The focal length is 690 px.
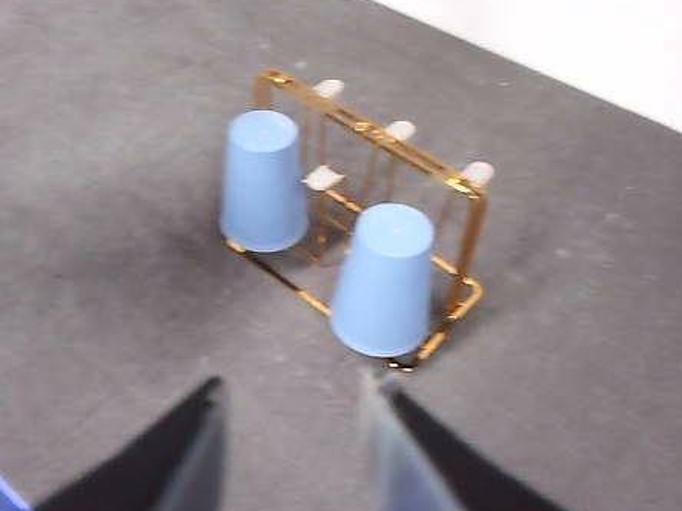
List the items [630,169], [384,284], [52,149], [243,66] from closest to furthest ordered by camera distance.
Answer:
1. [384,284]
2. [52,149]
3. [630,169]
4. [243,66]

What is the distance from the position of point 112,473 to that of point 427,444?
0.147 feet

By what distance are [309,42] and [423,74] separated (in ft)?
0.511

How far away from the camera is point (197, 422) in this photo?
105 mm

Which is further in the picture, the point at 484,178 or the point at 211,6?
the point at 211,6

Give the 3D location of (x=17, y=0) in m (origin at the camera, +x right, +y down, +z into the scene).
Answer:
(-0.432, -0.341, 0.912)

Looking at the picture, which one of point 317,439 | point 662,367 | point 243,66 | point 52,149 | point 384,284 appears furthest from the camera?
point 243,66

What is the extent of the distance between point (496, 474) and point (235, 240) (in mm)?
540

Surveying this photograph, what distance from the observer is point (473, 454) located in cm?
9.9

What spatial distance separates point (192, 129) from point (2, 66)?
25.7cm

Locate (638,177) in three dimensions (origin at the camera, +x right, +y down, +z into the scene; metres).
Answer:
(0.326, -0.086, 0.782)

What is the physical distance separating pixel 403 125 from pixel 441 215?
0.496ft

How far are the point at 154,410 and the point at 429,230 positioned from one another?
0.861 ft

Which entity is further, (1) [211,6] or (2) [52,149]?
(1) [211,6]

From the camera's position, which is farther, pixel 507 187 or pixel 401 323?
pixel 507 187

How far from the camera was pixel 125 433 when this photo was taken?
53.8 cm

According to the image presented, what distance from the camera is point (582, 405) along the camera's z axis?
1.935ft

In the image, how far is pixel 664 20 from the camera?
30.79 inches

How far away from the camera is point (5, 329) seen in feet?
1.931

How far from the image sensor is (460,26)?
37.05 inches

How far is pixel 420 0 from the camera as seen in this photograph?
955 mm

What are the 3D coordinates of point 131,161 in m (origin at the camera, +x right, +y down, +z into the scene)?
(-0.225, -0.101, 0.736)

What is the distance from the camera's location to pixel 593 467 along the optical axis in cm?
55.5
